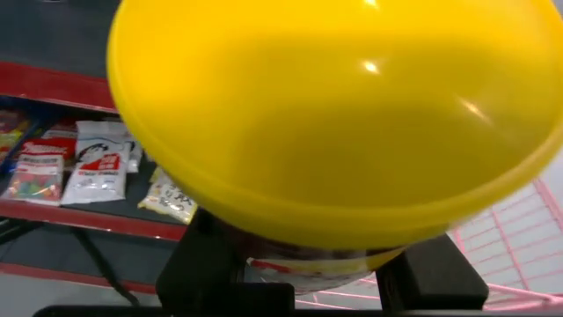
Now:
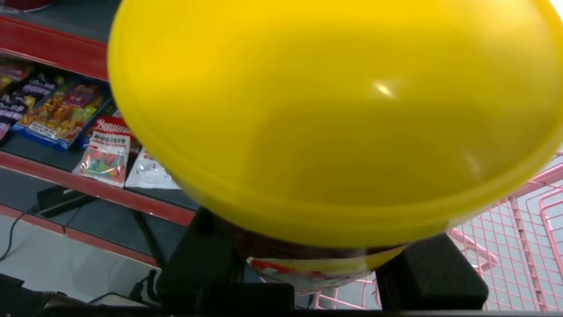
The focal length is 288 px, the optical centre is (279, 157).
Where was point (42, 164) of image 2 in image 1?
out of view
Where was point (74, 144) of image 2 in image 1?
[1, 170]
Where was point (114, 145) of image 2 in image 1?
[46, 166]
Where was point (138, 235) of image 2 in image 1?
[84, 258]
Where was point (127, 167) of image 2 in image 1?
[62, 186]
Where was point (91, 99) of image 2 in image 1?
[16, 124]
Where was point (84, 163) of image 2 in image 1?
[13, 187]
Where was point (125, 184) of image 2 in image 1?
[61, 202]
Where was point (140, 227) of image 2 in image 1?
[85, 250]
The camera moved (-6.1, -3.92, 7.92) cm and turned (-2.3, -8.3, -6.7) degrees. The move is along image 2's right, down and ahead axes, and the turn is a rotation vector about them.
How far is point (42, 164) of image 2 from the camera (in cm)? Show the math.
Match in image 1: out of view, so can't triangulate
Depth by eye ≈ 68.1 cm
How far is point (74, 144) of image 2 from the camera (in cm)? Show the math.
Match in image 1: (1, 170)
Lens distortion: small
Without the rotation = (1, 170) rotated by (2.3, 8.3, 6.7) degrees = (73, 131)
Shift in y = 131 − 144 = -13 px
Pixels from centre = 131 − 157 = -26 px
Depth = (focal length × move down − pixels from centre × move ahead) ÷ shift = (288 × (-3.92) − (-26) × 7.92) ÷ (-13) = (-1128.96 − (-205.92)) ÷ (-13) = -923.04 ÷ (-13) = 71.0 cm
